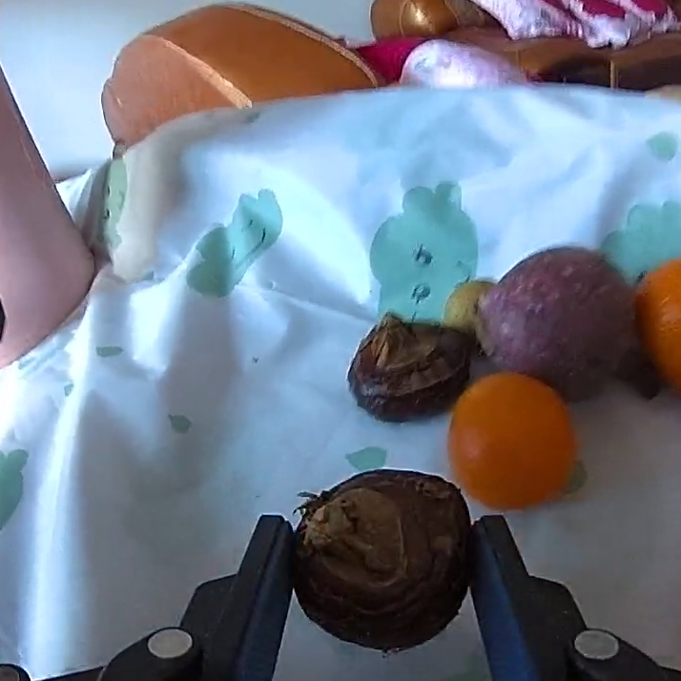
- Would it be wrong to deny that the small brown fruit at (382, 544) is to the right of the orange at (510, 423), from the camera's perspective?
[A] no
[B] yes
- A
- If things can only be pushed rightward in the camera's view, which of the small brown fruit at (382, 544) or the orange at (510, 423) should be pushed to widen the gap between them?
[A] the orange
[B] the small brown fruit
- A
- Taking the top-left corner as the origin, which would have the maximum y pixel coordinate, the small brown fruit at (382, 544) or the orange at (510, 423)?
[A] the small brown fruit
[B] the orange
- A
